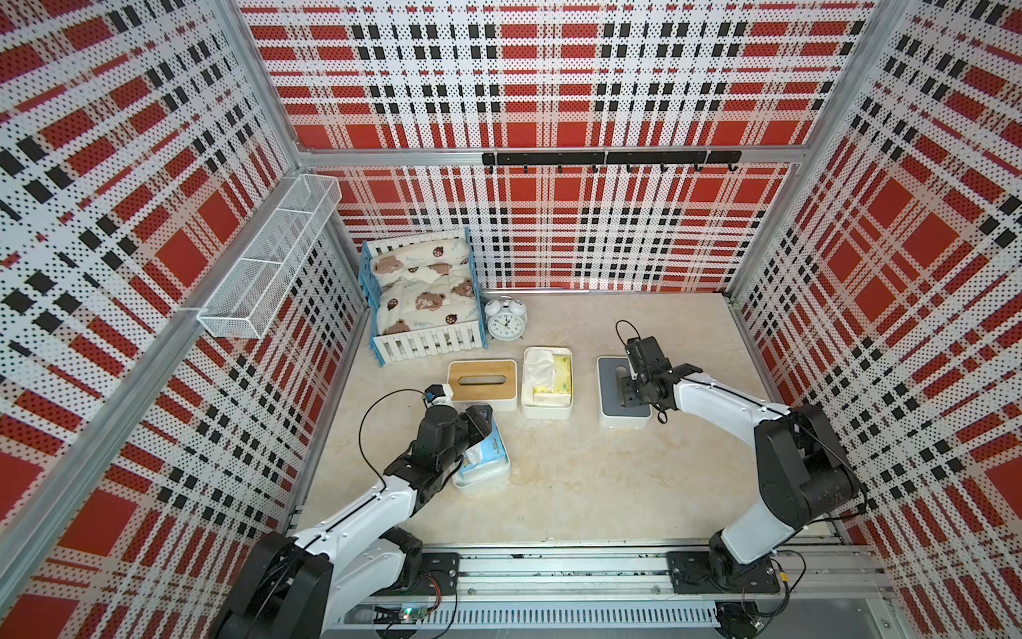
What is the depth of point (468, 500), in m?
0.839
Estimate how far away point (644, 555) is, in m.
0.780
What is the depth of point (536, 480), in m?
0.871
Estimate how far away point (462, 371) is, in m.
0.985
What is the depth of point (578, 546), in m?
0.796
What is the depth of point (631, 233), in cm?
112.8
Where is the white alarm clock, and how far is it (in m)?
(507, 317), 1.061 m
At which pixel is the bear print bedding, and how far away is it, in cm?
(421, 286), 113.3 cm
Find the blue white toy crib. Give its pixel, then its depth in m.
(423, 297), 1.091 m
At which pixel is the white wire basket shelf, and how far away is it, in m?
(249, 297), 0.709 m
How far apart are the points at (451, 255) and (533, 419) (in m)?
0.510
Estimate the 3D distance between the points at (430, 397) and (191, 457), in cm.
39.2
